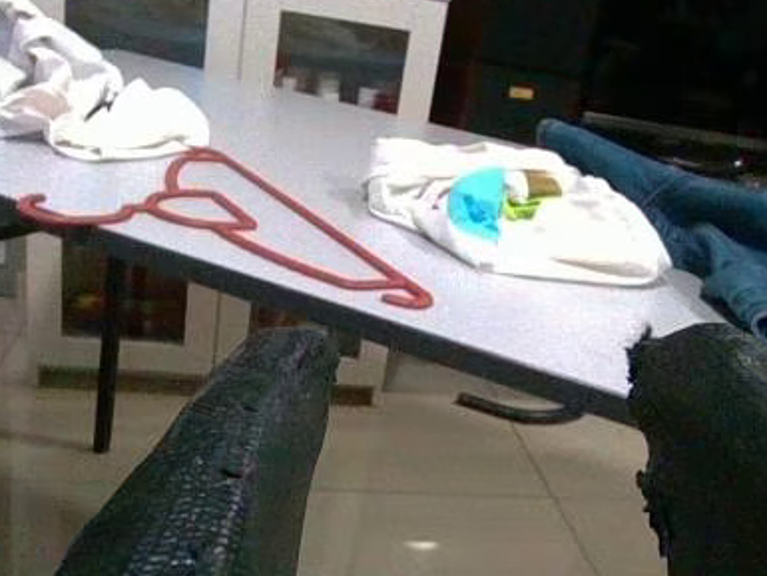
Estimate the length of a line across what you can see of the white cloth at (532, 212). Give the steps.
Physical size ≈ 22.6 cm
Endpoints: (366, 190), (654, 229)
Size in pixels = √((654 − 366)² + (229 − 190)²) = 291 px
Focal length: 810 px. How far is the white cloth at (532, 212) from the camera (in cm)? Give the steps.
Depth = focal length × physical size / size in pixels = 810 × 22.6 / 291 = 62.9 cm
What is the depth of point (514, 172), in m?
0.641
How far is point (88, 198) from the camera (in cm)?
55.6
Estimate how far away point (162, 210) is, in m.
0.548
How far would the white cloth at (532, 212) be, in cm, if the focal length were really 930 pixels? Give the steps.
Depth = focal length × physical size / size in pixels = 930 × 22.6 / 291 = 72.2 cm
